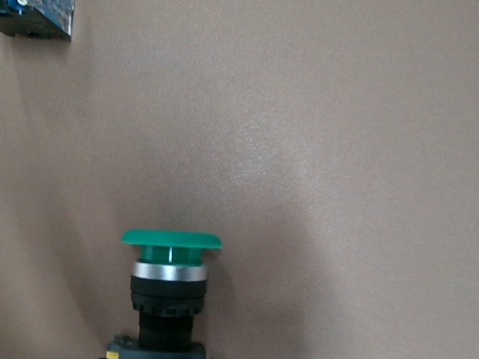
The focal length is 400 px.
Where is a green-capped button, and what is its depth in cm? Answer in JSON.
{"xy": [162, 245], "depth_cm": 14.4}
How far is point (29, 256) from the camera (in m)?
0.177
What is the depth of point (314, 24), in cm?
15.9
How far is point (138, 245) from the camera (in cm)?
17.2
